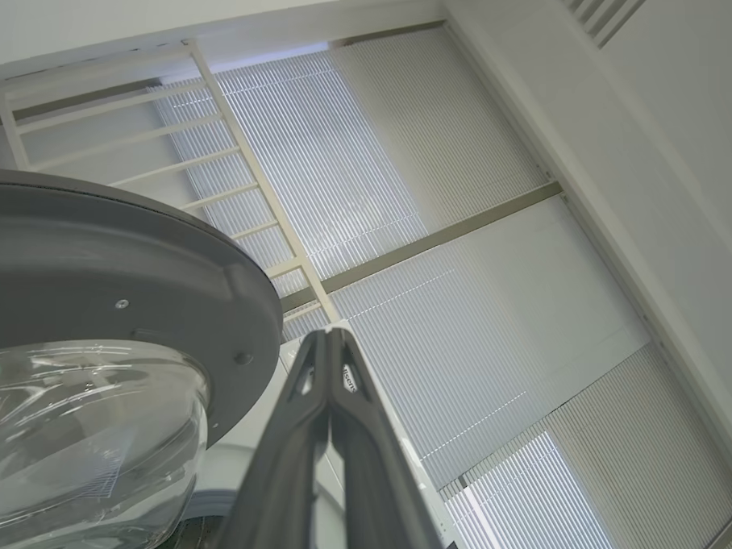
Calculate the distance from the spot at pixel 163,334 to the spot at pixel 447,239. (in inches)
~53.0 in
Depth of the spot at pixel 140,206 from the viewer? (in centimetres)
Approximately 20.0 cm.
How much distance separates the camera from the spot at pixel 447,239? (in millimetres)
1503 mm from the camera.
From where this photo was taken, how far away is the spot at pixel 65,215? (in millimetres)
Depth: 173 mm.
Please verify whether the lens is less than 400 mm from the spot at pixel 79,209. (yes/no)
Yes.
